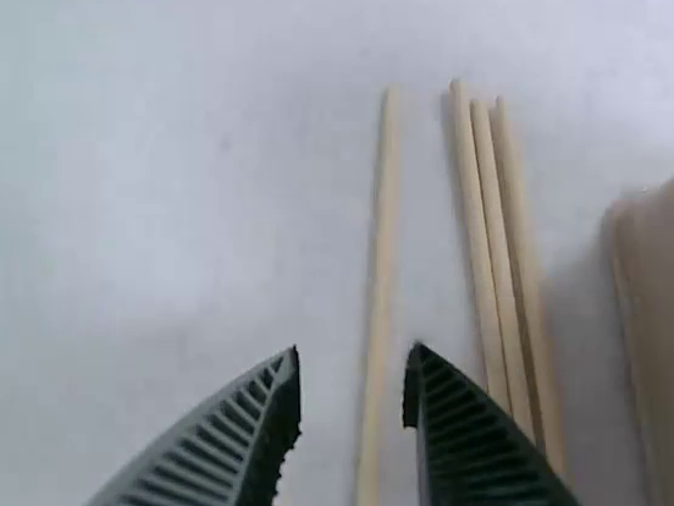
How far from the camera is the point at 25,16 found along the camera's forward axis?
22.1cm

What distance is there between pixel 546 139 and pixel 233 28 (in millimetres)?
124

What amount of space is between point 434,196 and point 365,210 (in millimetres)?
24

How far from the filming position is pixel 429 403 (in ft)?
0.349

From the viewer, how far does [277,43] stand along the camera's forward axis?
0.212 m

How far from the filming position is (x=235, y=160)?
198 mm

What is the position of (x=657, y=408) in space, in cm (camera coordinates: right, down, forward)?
(9.2, 4.5, 15.9)

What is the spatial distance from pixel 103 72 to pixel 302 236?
0.336 ft

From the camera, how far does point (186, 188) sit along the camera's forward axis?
7.72 inches

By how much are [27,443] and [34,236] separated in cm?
6.9

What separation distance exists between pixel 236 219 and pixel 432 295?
7.2cm

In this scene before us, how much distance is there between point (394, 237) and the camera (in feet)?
0.610

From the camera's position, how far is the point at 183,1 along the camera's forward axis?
0.719ft

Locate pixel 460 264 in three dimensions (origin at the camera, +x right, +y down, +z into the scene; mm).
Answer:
(41, 4, 182)

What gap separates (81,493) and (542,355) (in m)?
0.149

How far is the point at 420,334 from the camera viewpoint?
17.7 cm

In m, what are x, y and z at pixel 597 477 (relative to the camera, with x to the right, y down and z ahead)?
(0.077, 0.066, 0.163)

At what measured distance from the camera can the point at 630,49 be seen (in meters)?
0.204
